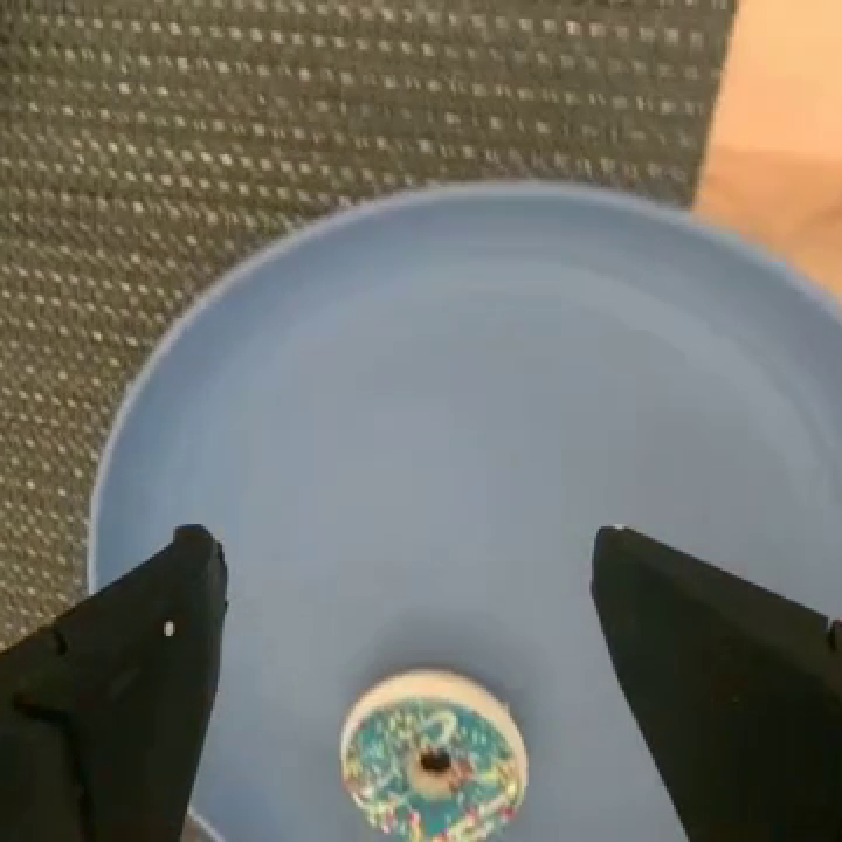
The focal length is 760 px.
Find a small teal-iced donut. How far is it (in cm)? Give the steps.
Pixel: (433, 740)
Edges: (342, 756), (525, 756)
Apparent size = 525 - 342 = 183 px
Physical size: about 4.8 cm
Depth = focal length * physical size / apparent size = 760 * 4.8 / 183 = 19.9 cm
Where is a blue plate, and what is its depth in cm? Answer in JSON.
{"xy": [506, 366], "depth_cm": 17.7}
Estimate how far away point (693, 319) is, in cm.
15.9
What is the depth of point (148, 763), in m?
0.076
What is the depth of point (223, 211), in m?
0.193
